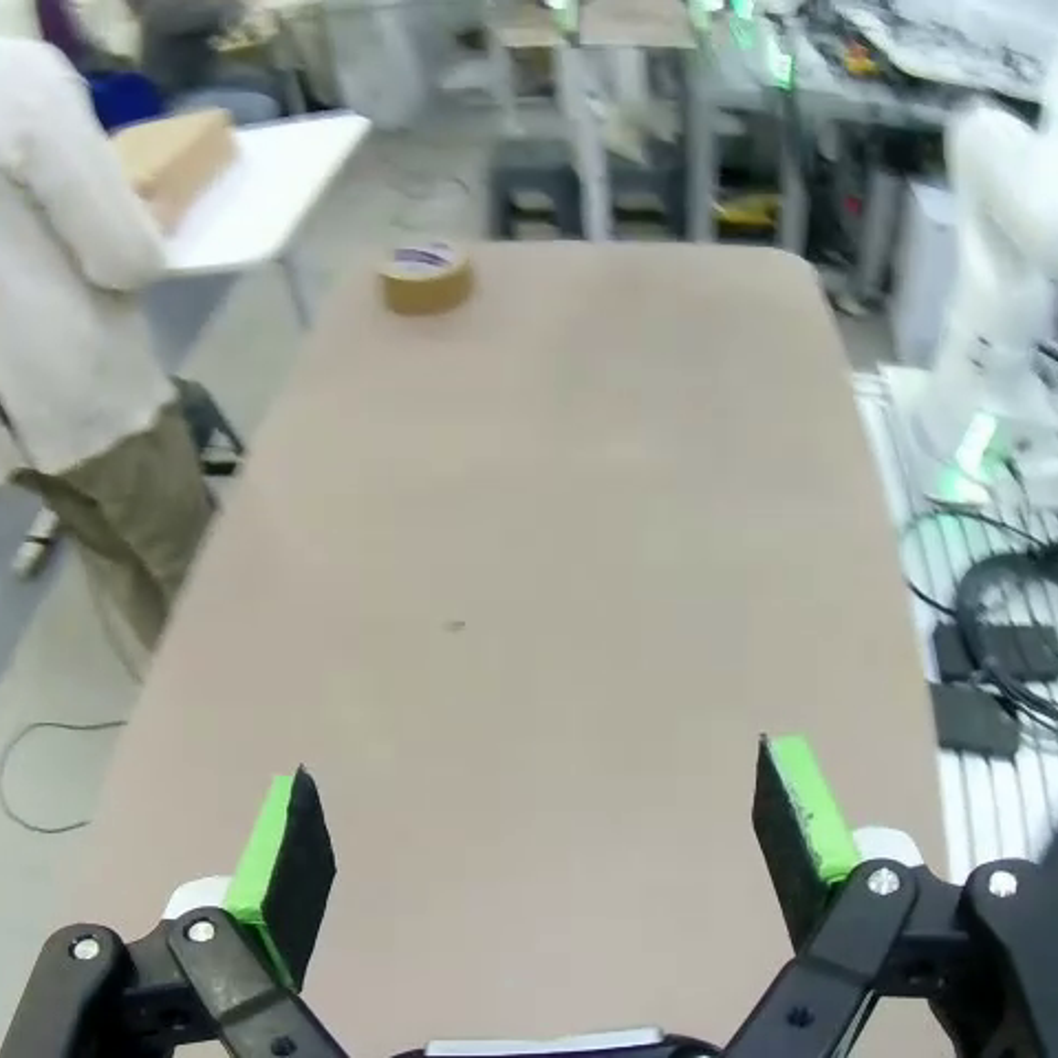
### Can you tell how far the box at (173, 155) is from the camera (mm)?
1150

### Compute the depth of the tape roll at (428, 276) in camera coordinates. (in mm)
849

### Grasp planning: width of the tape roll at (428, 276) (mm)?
102

